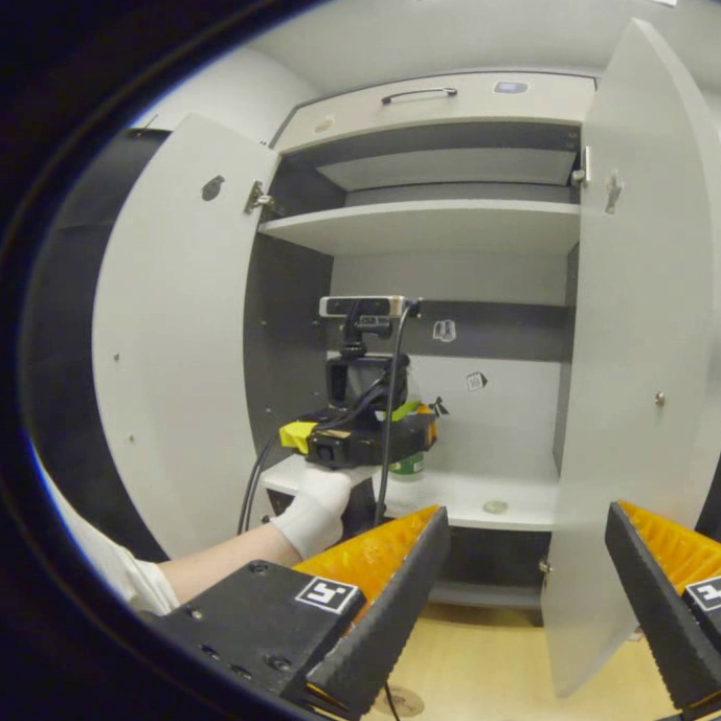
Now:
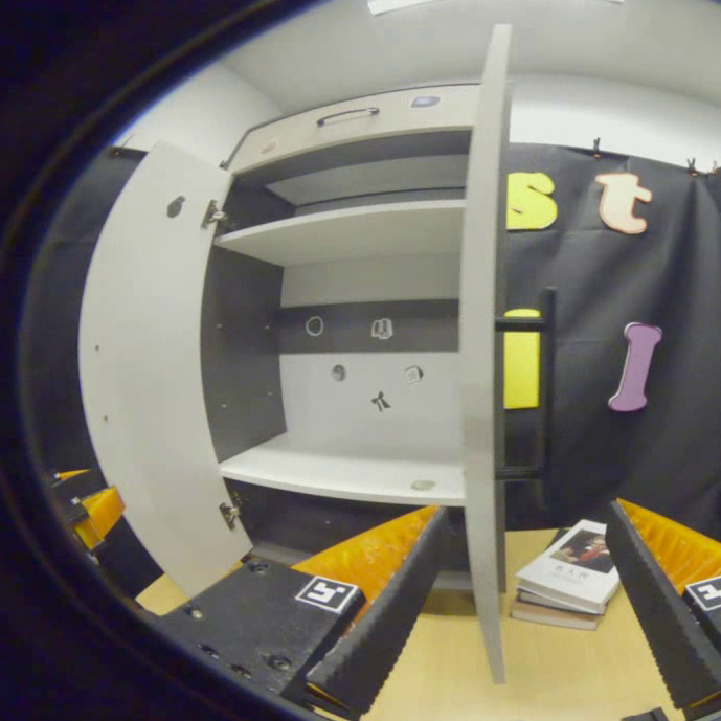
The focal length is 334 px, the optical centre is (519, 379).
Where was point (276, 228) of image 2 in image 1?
[337, 217]
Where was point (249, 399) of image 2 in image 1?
[294, 401]
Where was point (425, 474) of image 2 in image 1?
[497, 494]
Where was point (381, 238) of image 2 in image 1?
[454, 234]
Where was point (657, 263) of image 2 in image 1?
hidden
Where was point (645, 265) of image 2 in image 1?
hidden
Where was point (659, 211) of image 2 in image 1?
out of view
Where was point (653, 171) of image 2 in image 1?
hidden
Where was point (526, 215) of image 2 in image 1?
hidden
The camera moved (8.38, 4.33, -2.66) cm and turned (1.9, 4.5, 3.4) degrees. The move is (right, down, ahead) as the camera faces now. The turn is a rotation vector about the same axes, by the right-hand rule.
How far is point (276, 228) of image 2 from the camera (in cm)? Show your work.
Match in image 1: (337, 217)
Lens distortion: too large to triangulate
Estimated depth ≈ 35.5 cm
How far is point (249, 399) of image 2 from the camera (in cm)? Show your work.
Match in image 1: (294, 401)
Lens distortion: too large to triangulate
Estimated depth ≈ 49.9 cm
